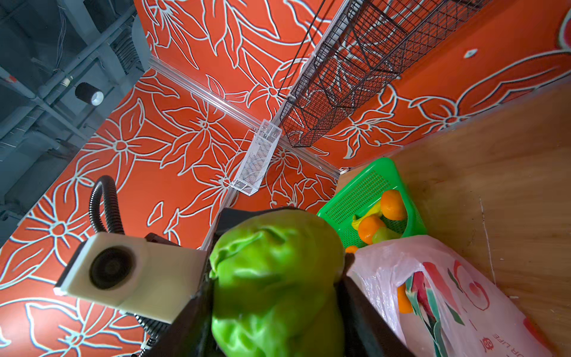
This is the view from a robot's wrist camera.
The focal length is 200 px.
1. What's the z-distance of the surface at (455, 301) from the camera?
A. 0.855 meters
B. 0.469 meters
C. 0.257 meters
C.
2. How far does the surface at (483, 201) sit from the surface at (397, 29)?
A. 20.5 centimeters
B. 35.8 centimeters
B.
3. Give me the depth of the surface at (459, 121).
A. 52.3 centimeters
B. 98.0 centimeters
A.
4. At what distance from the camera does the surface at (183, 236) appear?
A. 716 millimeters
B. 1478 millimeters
A.
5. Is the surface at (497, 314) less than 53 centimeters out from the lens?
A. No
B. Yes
B.
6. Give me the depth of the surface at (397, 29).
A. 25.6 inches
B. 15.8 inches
B.
